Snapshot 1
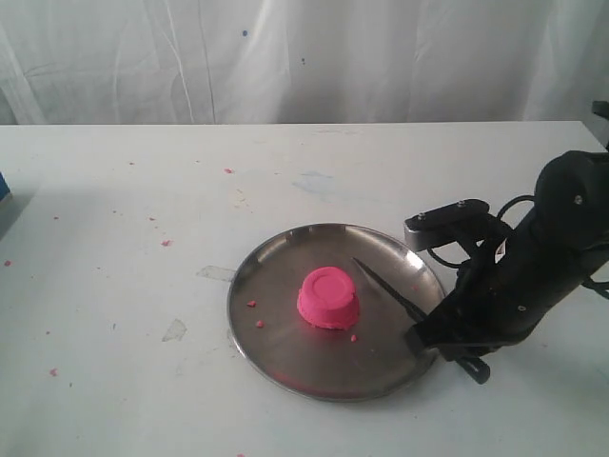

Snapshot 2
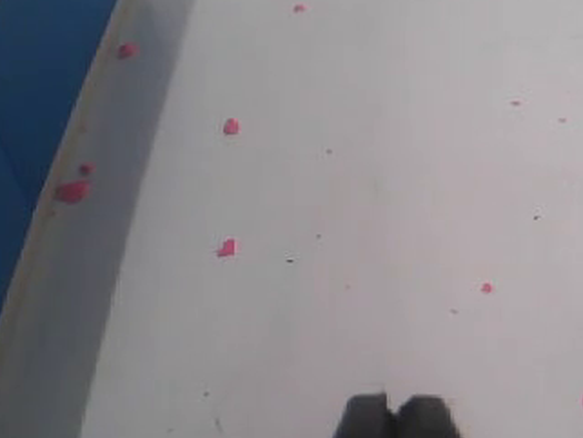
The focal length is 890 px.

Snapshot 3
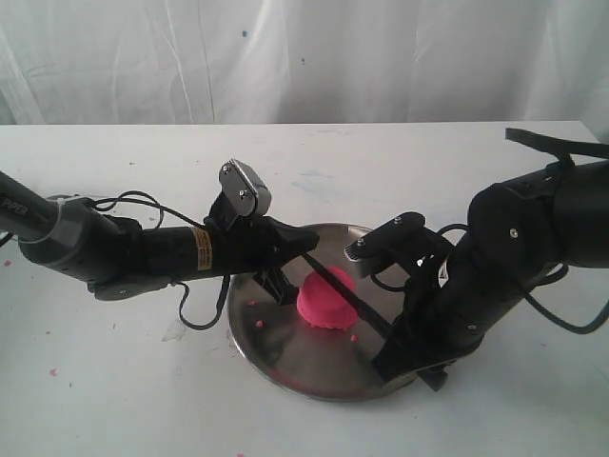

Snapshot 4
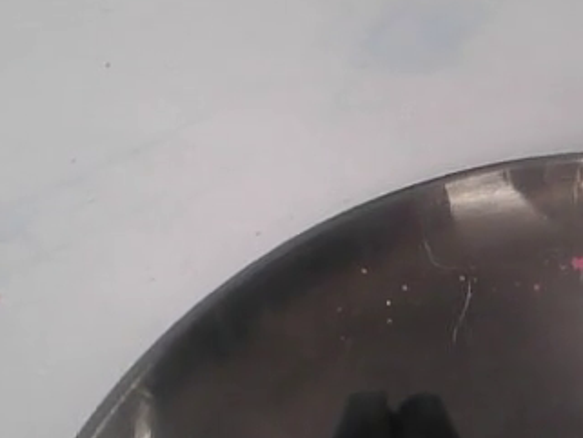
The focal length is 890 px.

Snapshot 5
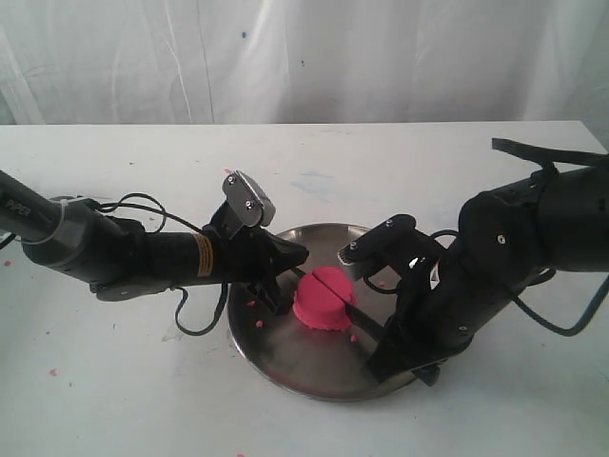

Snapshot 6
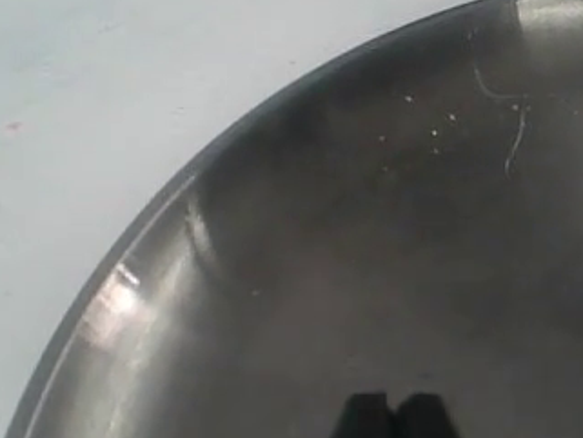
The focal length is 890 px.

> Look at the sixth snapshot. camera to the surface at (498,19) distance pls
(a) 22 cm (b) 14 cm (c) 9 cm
a
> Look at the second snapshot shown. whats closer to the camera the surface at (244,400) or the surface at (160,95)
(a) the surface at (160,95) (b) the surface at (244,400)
b
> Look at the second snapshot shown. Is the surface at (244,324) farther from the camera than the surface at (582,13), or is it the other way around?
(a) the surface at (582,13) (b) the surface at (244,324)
a
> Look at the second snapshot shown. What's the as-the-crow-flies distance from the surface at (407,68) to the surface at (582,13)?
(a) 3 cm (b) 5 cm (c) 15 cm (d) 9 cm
d
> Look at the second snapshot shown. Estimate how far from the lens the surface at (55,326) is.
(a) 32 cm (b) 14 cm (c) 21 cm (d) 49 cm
a
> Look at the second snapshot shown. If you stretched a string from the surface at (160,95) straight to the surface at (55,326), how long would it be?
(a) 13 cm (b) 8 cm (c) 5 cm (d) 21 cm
a
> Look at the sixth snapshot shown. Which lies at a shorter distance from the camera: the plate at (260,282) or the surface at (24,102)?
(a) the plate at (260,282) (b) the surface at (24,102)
a
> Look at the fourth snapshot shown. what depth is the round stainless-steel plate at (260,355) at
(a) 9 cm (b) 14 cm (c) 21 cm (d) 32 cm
c
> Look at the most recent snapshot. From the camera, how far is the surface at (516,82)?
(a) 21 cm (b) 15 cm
a
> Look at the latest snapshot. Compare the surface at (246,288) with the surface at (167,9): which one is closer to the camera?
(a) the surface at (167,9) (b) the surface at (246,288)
b
